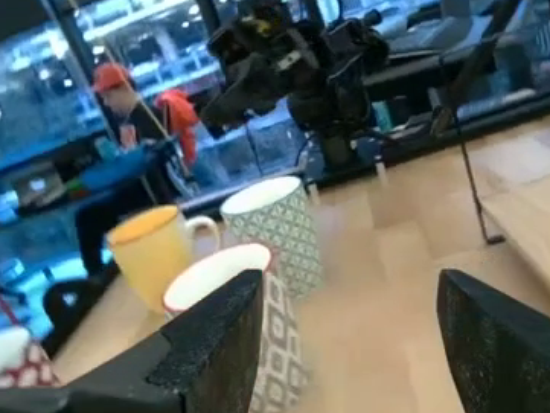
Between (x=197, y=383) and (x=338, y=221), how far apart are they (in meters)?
0.576

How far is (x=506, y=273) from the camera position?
404 millimetres

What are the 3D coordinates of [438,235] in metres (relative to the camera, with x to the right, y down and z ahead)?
(0.171, 0.030, 0.506)

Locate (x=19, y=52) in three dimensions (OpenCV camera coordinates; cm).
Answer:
(-133.2, -80.4, 263.0)

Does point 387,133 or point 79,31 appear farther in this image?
point 79,31

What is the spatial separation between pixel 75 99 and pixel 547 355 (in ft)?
9.599

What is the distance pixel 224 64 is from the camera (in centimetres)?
63.3

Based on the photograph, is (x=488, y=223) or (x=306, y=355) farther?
(x=488, y=223)

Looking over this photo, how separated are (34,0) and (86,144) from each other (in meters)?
0.912

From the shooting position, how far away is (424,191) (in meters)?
0.625

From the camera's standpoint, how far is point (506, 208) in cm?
40.9

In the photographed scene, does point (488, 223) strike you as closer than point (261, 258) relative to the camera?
No

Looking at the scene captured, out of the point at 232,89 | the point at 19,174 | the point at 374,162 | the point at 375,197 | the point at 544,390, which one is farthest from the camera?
the point at 19,174

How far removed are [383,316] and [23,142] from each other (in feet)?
9.172

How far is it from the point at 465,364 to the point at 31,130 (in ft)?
9.878

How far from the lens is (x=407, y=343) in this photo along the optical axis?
1.223 feet

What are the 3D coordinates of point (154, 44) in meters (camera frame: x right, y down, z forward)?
(-0.638, -0.862, 2.660)

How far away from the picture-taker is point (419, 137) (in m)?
0.753

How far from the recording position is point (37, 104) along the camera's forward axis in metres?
2.705

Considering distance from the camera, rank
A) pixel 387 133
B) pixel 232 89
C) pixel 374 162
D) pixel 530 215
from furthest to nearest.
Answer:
pixel 387 133 → pixel 374 162 → pixel 232 89 → pixel 530 215

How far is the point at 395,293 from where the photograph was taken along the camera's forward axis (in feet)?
1.443

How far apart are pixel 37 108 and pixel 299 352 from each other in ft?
9.035

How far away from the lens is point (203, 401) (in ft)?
0.214
